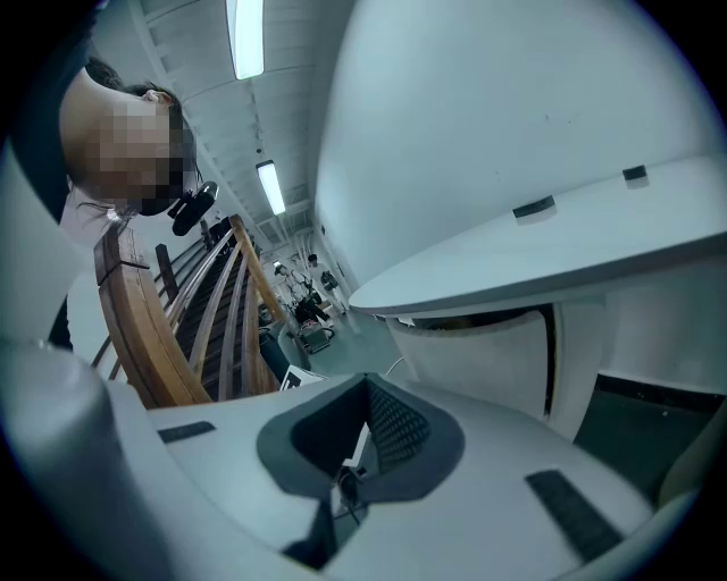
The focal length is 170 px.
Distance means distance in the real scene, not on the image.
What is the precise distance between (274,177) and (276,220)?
1.46 m

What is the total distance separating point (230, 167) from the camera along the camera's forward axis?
1.46 metres

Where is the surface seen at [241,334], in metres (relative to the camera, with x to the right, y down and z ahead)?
(-1.050, 0.375, 1.239)

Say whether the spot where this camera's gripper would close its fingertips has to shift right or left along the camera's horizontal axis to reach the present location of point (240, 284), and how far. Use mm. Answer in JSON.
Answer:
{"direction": "left", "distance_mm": 1141}

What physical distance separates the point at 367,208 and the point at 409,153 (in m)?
0.69

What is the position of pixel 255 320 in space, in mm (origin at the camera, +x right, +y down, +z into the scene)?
(-1119, 311, 1546)

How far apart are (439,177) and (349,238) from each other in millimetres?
1593

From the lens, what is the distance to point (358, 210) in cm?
154.8

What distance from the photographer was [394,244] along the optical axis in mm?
1316

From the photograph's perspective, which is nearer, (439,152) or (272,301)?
(439,152)

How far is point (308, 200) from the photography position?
9.377 ft

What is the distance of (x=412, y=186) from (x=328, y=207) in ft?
5.57

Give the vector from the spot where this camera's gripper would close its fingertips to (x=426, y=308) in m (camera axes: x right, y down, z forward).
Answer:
(0.053, -0.039, 0.017)

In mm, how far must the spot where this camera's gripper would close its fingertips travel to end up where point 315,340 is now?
2640

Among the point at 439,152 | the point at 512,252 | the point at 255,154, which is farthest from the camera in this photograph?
the point at 255,154

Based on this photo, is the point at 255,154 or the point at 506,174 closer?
the point at 506,174

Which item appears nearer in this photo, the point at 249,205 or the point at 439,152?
the point at 439,152

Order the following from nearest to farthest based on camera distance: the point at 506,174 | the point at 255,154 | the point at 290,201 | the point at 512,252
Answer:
the point at 512,252 < the point at 506,174 < the point at 255,154 < the point at 290,201

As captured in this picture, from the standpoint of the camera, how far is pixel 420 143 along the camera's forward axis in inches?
25.18

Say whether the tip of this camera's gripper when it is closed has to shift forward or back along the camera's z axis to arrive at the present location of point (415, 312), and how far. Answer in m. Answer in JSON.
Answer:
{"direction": "forward", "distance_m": 0.029}

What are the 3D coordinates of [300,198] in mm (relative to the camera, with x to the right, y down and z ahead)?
(-1216, -1732, 2866)

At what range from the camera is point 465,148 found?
48.9 centimetres

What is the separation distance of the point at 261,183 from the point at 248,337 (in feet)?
5.85

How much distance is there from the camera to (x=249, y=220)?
99.66 inches

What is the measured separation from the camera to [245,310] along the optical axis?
148.5cm

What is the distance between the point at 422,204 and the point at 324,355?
7.281ft

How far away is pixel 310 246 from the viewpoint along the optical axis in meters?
3.78
